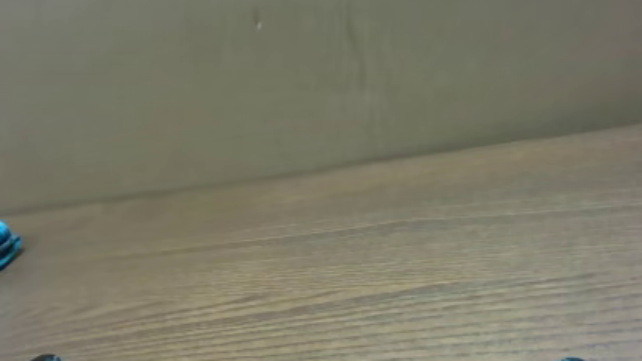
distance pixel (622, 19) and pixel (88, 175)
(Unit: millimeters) The distance is about 709 mm.
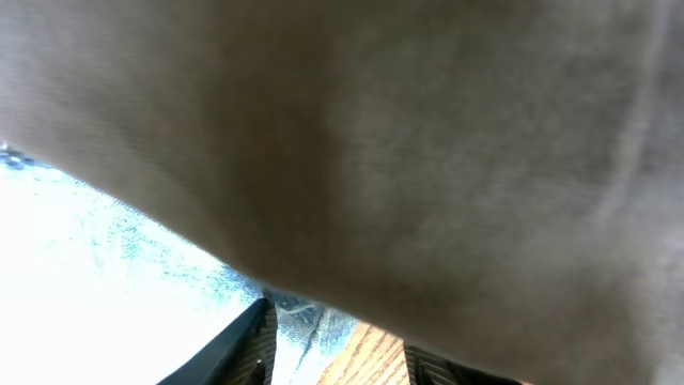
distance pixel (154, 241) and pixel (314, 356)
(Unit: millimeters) The distance is about 63 mm.
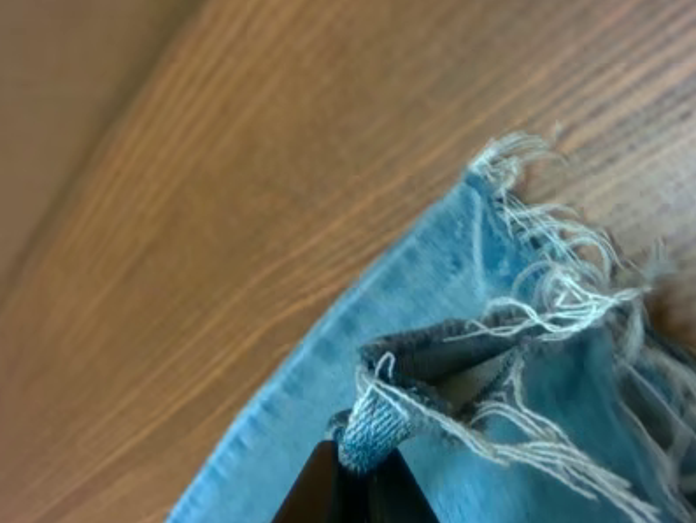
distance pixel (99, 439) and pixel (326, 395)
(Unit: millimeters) The distance is about 187 mm.
